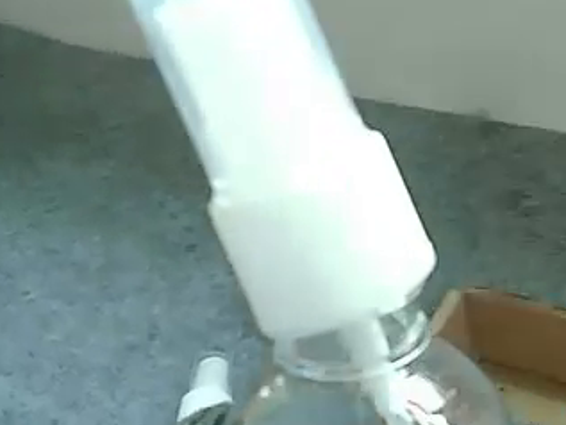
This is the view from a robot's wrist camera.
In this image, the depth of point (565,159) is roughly 0.42 m.
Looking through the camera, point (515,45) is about 0.42 m away.
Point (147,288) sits 0.41 m from the camera.
